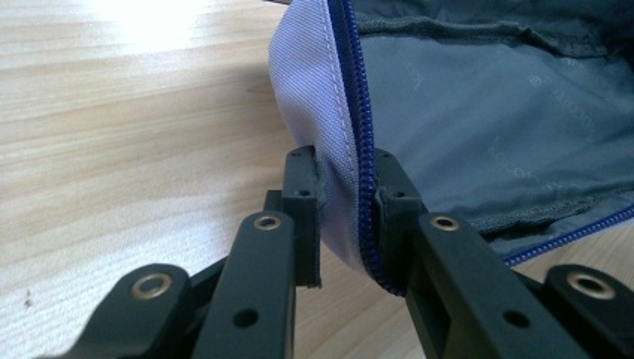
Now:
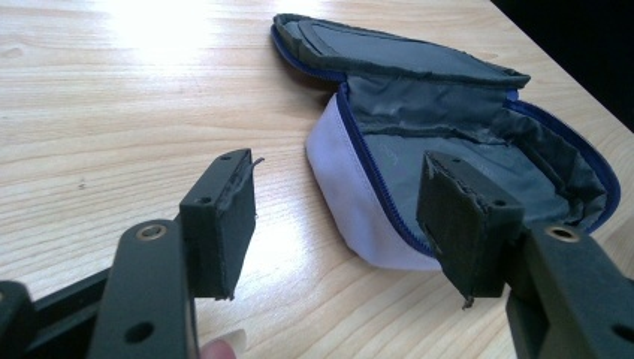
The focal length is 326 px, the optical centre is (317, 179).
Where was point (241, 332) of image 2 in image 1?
out of view
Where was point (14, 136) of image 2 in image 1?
out of view
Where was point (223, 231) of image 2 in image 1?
on the gripper
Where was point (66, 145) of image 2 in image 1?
[7, 252]
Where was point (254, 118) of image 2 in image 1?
[224, 178]
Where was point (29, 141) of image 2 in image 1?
out of view
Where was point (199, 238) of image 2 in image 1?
on the gripper
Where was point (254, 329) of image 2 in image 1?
out of view
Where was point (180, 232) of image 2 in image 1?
on the gripper
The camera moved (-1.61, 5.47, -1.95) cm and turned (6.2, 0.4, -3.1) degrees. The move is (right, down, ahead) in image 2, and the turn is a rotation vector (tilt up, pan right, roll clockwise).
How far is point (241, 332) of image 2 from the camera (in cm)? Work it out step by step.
In image 1: out of view, so can't triangulate
Depth ~ 13.4 cm
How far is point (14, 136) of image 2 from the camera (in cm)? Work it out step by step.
In image 1: out of view, so can't triangulate
Depth ~ 14.6 cm
